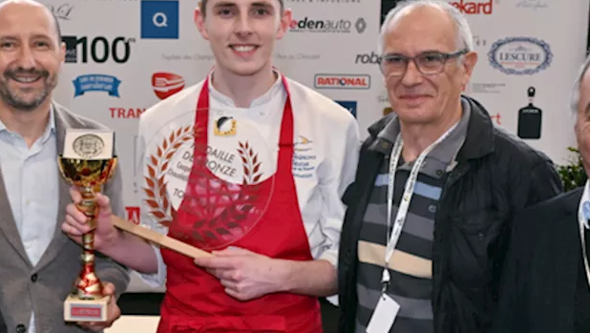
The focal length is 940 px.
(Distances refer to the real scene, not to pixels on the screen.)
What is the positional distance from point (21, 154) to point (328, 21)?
4040 millimetres

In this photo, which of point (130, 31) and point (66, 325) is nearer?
point (66, 325)

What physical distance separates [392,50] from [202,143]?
510 mm

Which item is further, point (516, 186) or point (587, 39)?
point (587, 39)

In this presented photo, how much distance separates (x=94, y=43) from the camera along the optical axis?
236 inches

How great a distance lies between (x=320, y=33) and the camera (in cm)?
609

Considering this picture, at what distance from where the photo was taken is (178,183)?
7.35ft

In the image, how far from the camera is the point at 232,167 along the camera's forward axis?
7.28 feet

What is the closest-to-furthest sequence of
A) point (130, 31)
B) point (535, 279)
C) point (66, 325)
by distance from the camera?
point (535, 279)
point (66, 325)
point (130, 31)

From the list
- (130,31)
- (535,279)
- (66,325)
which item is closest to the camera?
(535,279)

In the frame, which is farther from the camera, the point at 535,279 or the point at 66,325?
the point at 66,325

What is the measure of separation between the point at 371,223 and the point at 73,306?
69cm

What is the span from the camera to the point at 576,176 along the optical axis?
4.01 meters

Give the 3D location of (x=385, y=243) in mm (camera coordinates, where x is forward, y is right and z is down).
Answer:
(2080, 198, 171)

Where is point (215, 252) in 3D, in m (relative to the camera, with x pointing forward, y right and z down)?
(2.15, -0.18, 0.20)

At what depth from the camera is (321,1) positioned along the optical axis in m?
6.06

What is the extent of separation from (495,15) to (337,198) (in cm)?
410

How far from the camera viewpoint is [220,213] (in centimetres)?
220

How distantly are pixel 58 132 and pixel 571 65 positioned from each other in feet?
14.9

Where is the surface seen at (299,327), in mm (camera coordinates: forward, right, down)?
(2252, 10, 390)

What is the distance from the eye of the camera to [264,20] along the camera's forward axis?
2231mm

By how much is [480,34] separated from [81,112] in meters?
2.63

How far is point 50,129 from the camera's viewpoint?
2.28 metres
